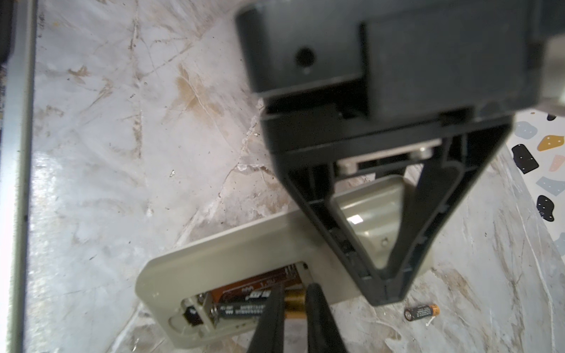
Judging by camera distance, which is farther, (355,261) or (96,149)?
(96,149)

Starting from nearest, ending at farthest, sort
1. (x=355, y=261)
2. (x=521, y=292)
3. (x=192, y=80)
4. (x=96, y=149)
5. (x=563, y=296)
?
(x=355, y=261) < (x=96, y=149) < (x=192, y=80) < (x=521, y=292) < (x=563, y=296)

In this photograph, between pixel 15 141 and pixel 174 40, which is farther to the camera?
pixel 174 40

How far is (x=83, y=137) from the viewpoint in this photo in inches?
6.96

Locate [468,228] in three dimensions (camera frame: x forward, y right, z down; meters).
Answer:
(0.329, 0.266, 0.069)

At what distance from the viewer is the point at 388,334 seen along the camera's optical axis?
23.0 cm

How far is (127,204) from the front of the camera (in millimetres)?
176

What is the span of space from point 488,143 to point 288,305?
0.301 ft

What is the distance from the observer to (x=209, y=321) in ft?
0.37

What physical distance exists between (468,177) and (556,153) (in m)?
0.61

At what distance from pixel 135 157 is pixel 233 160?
73 millimetres

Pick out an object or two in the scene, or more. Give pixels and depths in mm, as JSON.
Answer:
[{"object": "marble table", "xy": [109, 135], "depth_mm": 184}, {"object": "gripped battery", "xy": [242, 309], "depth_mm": 109}, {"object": "remote control", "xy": [227, 248], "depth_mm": 101}, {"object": "loose battery", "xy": [421, 312], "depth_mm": 241}]

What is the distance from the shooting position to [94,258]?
161 millimetres

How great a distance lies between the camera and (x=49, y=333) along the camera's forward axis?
0.15m

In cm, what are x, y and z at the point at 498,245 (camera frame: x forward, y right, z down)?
(34.9, 32.9, 9.7)

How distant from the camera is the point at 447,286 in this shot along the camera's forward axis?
0.919 feet

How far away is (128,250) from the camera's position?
0.17 metres

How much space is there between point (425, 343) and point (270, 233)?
0.25 metres
